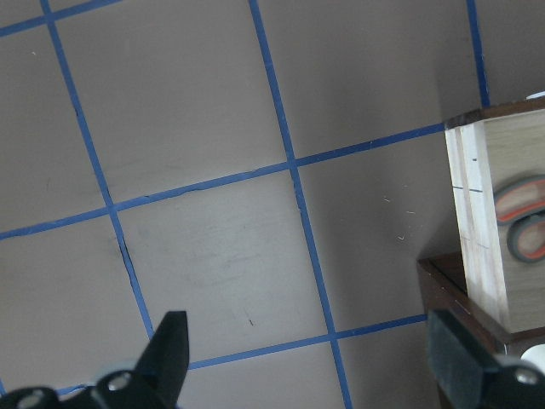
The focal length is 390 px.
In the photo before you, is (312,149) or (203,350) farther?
(203,350)

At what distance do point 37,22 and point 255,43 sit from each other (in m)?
0.265

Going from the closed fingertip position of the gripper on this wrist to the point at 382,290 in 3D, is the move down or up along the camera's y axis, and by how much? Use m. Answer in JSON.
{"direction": "down", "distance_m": 0.054}

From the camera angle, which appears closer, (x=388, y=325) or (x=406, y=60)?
(x=406, y=60)

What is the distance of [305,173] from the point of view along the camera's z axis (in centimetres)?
49.1

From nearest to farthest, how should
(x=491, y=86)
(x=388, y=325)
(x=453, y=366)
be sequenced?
(x=453, y=366) < (x=491, y=86) < (x=388, y=325)

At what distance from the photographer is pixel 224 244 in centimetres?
50.7

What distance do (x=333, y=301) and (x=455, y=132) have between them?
0.256 m

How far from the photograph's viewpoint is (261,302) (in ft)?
1.694

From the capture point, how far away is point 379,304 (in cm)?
50.9

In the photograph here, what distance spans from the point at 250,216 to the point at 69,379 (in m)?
0.340

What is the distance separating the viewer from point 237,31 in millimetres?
475

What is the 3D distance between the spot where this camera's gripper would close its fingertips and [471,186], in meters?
0.274

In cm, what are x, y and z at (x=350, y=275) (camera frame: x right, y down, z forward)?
(9.5, 9.2, 50.6)

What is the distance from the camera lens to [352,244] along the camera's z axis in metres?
0.500

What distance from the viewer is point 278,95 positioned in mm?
480

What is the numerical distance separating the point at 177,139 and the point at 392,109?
267 millimetres

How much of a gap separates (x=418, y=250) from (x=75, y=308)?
455 mm

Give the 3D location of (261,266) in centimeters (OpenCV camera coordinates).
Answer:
(-1.9, 8.1, 51.0)

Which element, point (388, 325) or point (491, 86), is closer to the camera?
point (491, 86)

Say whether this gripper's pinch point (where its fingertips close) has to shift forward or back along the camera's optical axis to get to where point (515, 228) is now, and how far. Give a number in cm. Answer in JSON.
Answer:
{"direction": "forward", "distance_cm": 19.4}

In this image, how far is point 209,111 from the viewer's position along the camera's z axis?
1.604ft

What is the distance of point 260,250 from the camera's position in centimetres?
50.7

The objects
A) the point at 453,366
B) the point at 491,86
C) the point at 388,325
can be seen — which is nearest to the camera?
the point at 453,366

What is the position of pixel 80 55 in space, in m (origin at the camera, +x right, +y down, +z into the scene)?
(-0.243, -0.184, 0.488)

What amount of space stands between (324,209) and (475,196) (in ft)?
0.601

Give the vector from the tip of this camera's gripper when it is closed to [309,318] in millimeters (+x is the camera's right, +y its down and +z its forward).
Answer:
(32, 92, 356)
